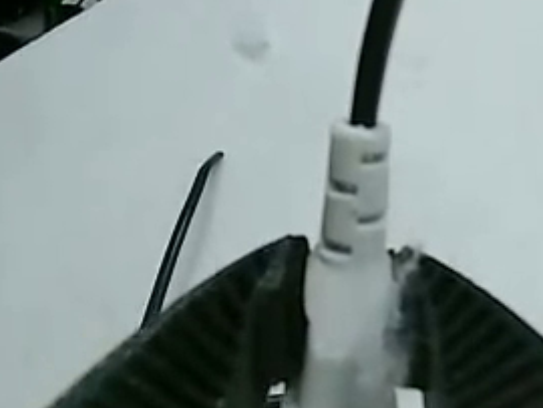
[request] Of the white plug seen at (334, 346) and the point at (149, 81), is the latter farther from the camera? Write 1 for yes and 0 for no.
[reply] 1
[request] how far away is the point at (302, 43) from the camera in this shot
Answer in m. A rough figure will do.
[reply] approximately 0.41 metres
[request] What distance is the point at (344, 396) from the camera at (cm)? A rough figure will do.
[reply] approximately 12 centimetres
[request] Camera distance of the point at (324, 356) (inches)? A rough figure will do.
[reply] approximately 5 inches
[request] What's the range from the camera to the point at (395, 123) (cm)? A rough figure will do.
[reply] approximately 36 centimetres
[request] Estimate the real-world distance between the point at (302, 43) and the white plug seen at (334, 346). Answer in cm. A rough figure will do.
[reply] approximately 30 centimetres
